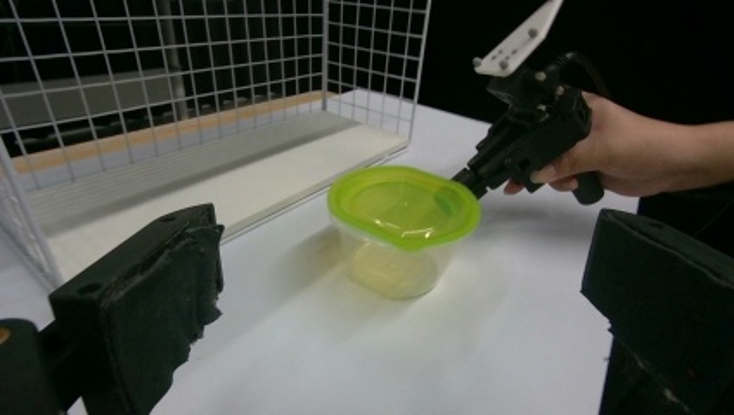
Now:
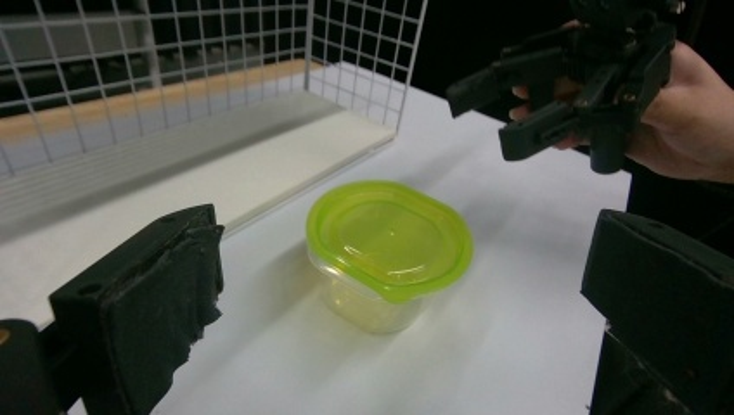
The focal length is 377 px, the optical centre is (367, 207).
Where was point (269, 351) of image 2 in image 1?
[297, 315]
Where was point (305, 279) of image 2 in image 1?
[329, 257]
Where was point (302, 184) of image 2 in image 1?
[322, 182]
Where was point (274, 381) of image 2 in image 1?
[303, 337]
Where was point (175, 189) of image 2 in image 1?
[209, 189]
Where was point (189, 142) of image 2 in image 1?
[220, 154]
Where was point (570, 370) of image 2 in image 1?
[590, 328]
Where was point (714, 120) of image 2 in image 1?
moved
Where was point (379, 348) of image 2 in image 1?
[400, 311]
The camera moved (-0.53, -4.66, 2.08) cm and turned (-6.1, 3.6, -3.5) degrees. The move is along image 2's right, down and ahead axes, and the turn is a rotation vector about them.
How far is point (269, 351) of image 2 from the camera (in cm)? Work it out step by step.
Same point in image 1: (297, 315)
Lens distortion: small
Without the rotation = (297, 315) rotated by (6.1, -3.6, 3.5) degrees = (269, 269)
Shift in y = 269 - 351 = -82 px
Pixels from centre = 269 - 207 = 62 px
Depth = (focal length · move down - pixels from centre · move ahead) / shift = (377 · (-4.66) - 62 · 2.08) / (-82) = (-1756.82 - 128.96) / (-82) = -1885.78 / (-82) = 23.0 cm
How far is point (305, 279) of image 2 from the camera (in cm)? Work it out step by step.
Same point in image 1: (329, 257)
Lens distortion: small
Without the rotation = (329, 257) rotated by (6.1, -3.6, 3.5) degrees = (304, 214)
Shift in y = 214 - 279 = -65 px
Pixels from centre = 214 - 207 = 7 px
Depth = (focal length · move down - pixels from centre · move ahead) / shift = (377 · (-4.66) - 7 · 2.08) / (-65) = (-1756.82 - 14.56) / (-65) = -1771.38 / (-65) = 27.3 cm
